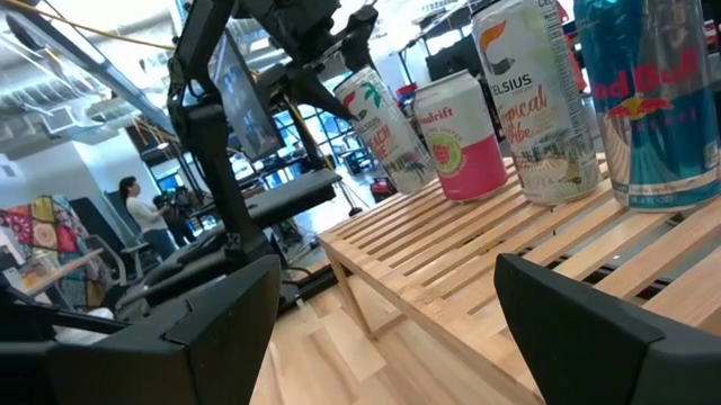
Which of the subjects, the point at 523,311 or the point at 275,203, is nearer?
the point at 523,311

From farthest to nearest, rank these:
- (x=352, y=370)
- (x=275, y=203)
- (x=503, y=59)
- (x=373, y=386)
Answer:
(x=275, y=203) → (x=352, y=370) → (x=373, y=386) → (x=503, y=59)

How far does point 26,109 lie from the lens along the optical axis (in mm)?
4133

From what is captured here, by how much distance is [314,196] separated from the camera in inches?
45.40

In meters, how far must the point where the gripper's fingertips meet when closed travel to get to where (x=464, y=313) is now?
0.114

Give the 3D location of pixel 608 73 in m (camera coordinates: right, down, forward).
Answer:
(0.140, -0.073, 0.199)

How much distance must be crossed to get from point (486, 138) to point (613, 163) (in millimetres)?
130

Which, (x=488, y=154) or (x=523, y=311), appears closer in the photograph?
(x=523, y=311)

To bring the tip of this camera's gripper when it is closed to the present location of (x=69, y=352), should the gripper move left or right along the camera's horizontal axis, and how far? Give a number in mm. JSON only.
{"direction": "left", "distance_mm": 40}

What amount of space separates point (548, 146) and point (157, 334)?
27.2 cm

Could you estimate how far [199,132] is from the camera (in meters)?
0.588

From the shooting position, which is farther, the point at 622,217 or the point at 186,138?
the point at 186,138

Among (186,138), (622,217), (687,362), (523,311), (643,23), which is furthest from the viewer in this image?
(186,138)

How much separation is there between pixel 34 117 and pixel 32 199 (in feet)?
3.283

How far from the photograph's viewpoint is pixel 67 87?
4045mm

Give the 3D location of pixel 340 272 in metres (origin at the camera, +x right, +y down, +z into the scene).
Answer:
(-0.023, 0.093, 0.500)

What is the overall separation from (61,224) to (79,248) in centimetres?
36.3

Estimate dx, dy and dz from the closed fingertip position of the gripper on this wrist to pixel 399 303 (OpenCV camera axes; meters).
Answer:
(0.020, 0.052, 0.151)

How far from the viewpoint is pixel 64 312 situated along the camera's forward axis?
60.2cm

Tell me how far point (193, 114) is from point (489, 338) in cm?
56.0

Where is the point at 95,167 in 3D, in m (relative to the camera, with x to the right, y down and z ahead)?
(-3.455, -0.501, 4.748)

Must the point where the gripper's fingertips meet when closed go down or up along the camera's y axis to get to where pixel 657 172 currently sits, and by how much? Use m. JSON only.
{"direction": "up", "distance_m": 0.037}

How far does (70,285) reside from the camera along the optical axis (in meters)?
3.704

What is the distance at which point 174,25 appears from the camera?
3.824 m

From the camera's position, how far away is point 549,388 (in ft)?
0.269

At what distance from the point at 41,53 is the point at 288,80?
456.3cm

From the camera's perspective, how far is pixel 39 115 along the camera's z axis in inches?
166.79
